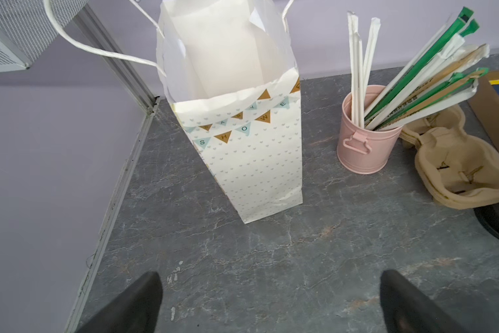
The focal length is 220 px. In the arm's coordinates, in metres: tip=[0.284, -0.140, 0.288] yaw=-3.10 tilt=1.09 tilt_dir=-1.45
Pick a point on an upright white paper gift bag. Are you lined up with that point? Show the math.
Upright white paper gift bag: pixel (253, 156)
Spot straight below the gripper: (291, 316)
Error right in the image: about -0.027 m
Error up in the image: about 0.140 m
Image right, in the arm's axes = (cos(yaw), sin(yaw)) = (cos(-3.10), sin(-3.10)) = (-0.999, -0.042)
Image up, in the arm's axes = (-sin(yaw), cos(yaw)) = (0.042, -0.999)
Move = error right * image right + error up * image up = -0.027 * (-0.999, -0.042) + 0.140 * (0.042, -0.999) = (0.033, -0.139) m
Target = tip + move = (0.284, -0.140) + (0.033, -0.139) = (0.317, -0.279) m
Length of the move = sqrt(0.033^2 + (-0.139)^2) = 0.143 m
Lined up (within 0.02 m)? 0.143 >= 0.02, so no
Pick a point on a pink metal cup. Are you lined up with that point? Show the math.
Pink metal cup: pixel (368, 142)
Spot straight below the gripper: (291, 316)
Error right in the image: about 0.134 m
Error up in the image: about 0.202 m
Image right, in the arm's axes = (cos(yaw), sin(yaw)) = (cos(-3.10), sin(-3.10)) = (-0.999, -0.042)
Image up, in the arm's axes = (-sin(yaw), cos(yaw)) = (0.042, -0.999)
Move = error right * image right + error up * image up = 0.134 * (-0.999, -0.042) + 0.202 * (0.042, -0.999) = (-0.125, -0.207) m
Target = tip + move = (0.284, -0.140) + (-0.125, -0.207) = (0.159, -0.347) m
Length of the move = sqrt((-0.125)^2 + (-0.207)^2) = 0.242 m
Lined up (within 0.02 m)? 0.242 >= 0.02, so no
